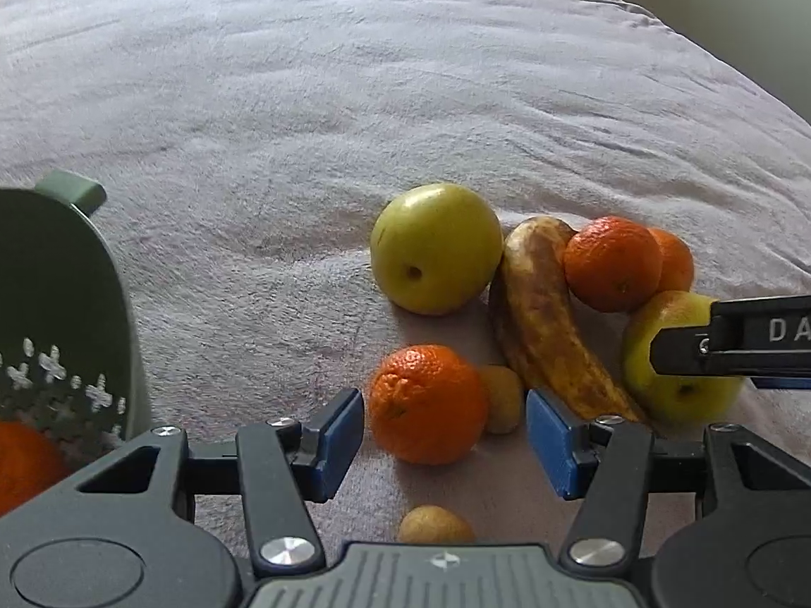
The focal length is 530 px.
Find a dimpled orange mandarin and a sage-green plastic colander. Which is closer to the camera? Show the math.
Dimpled orange mandarin: pixel (428, 403), depth ≈ 18.0 cm
Sage-green plastic colander: pixel (111, 297), depth ≈ 14.1 cm
Comparison: 14.1 < 18.0
Answer: sage-green plastic colander
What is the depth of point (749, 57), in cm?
141.7
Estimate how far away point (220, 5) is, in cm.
53.3
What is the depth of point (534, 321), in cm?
22.3
